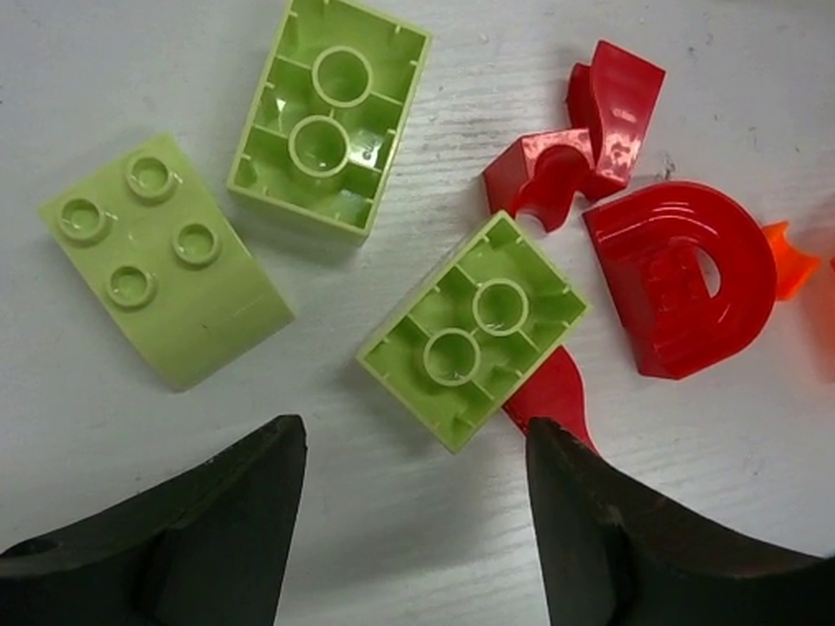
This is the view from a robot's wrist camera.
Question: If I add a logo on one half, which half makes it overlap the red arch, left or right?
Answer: Right

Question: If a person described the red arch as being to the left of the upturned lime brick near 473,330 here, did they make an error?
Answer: Yes

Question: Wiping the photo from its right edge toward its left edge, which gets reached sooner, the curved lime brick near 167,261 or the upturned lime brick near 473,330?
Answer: The upturned lime brick

